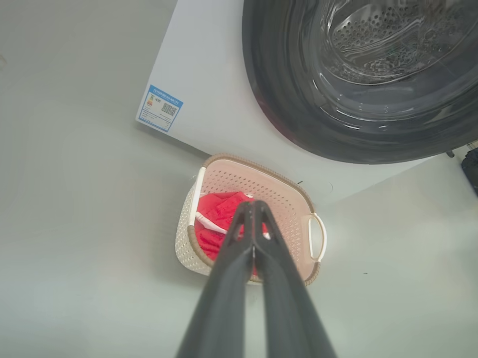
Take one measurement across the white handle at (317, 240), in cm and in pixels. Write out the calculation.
Real span ~ 10.4 cm
Edges: (317, 215), (317, 262)
Span in pixels = 262 - 215 = 47 px
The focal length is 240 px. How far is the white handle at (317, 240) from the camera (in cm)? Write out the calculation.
Depth = focal length * real span / span in pixels = 240 * 10.4 / 47 = 53.1 cm
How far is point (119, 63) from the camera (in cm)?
59.5
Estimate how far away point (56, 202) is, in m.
0.41
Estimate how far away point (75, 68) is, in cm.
52.5
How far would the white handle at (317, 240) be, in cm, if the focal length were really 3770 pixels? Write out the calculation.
Depth = focal length * real span / span in pixels = 3770 * 10.4 / 47 = 834.2 cm
